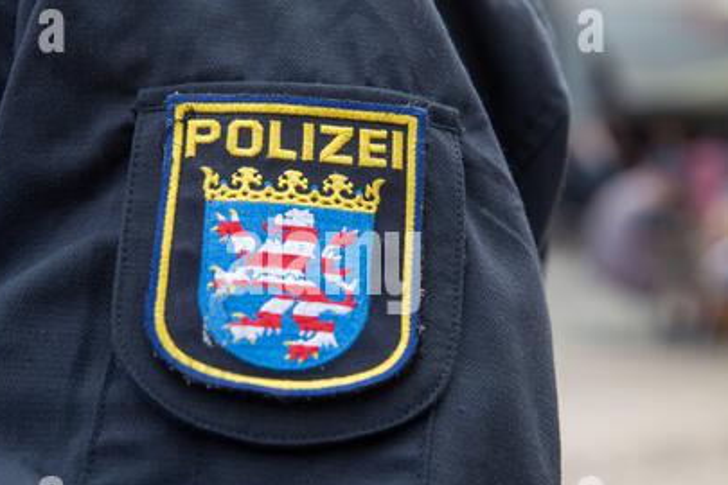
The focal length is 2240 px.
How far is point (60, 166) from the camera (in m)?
0.686
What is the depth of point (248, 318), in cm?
65.3
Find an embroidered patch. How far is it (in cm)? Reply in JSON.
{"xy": [286, 241], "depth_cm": 66.0}
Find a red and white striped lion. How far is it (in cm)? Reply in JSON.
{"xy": [286, 281], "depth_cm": 65.7}
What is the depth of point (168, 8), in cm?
68.8
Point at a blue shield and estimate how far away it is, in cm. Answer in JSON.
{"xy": [284, 281], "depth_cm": 65.7}
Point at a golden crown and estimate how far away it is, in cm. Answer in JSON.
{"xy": [292, 191], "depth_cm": 66.4}
